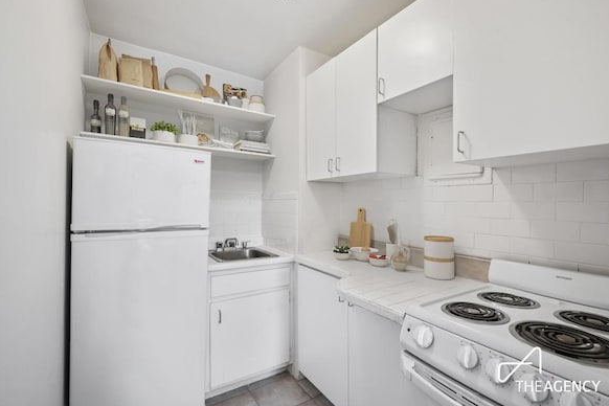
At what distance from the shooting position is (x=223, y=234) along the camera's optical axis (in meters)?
2.46

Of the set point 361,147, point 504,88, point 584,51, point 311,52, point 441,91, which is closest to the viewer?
point 584,51

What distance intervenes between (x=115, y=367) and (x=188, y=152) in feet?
4.13

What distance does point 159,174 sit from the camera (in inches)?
60.1

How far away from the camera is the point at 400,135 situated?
1719 mm

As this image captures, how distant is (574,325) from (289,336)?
1.69 metres

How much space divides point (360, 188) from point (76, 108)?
6.60ft

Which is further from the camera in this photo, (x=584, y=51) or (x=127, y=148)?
(x=127, y=148)

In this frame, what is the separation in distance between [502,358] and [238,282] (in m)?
1.52

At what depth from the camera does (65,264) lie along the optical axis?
132 centimetres

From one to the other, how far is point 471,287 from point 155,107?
8.49 ft

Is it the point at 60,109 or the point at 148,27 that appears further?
the point at 148,27

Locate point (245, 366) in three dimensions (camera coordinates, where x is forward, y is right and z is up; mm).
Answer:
(1874, -426, -1174)

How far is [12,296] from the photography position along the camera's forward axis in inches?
29.9

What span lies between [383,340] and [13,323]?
1347 millimetres

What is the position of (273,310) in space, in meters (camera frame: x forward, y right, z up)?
(2.01, -0.24, -0.82)

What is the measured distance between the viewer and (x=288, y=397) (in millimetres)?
1833

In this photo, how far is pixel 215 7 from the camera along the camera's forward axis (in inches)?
68.0

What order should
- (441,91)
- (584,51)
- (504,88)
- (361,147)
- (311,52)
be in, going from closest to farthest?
(584,51) → (504,88) → (441,91) → (361,147) → (311,52)

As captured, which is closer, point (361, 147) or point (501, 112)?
point (501, 112)

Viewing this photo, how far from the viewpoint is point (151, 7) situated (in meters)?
1.73

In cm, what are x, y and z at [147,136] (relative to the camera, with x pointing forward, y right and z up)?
(217, -133, 56)

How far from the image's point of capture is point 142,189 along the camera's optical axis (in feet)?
4.85
